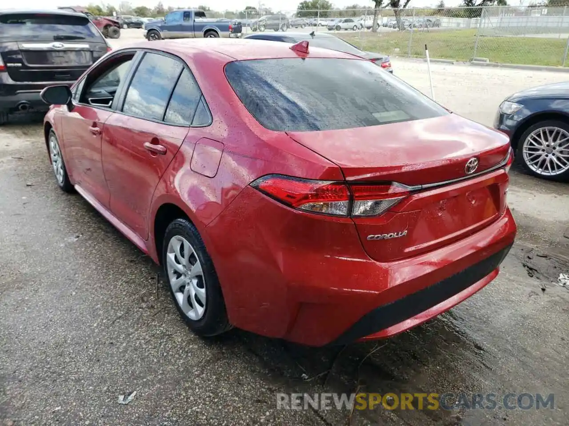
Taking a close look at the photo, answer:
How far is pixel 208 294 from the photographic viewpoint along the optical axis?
2.41 m

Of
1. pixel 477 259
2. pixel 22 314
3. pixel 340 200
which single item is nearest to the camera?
pixel 340 200

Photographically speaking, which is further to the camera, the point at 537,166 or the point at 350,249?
the point at 537,166

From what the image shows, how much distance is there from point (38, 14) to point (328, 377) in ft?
24.4

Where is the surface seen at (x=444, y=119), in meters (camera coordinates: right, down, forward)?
(0.92, -0.54, 2.59)

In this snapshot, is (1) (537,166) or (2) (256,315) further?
(1) (537,166)

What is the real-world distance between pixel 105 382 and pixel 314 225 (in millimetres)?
1398

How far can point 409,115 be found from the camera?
2.59m

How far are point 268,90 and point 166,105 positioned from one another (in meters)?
0.73

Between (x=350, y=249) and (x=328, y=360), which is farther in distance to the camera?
(x=328, y=360)

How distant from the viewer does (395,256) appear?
6.55 feet

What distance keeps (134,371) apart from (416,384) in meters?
1.48

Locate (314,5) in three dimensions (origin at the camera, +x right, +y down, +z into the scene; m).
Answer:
(4.51, -31.71, 69.12)

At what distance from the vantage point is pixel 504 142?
238cm

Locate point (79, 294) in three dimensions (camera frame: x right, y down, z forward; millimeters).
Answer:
(-1395, 559, 3086)

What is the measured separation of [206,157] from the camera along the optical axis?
91.1 inches

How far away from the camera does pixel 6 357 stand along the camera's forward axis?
2488mm

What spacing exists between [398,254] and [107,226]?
10.0 ft

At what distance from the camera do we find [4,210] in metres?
4.47

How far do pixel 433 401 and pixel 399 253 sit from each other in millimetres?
828

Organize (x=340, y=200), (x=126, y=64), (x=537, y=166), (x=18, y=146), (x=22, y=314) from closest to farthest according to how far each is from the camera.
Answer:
1. (x=340, y=200)
2. (x=22, y=314)
3. (x=126, y=64)
4. (x=537, y=166)
5. (x=18, y=146)

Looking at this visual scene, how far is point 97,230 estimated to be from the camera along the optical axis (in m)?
4.09

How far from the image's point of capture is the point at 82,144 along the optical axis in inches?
152
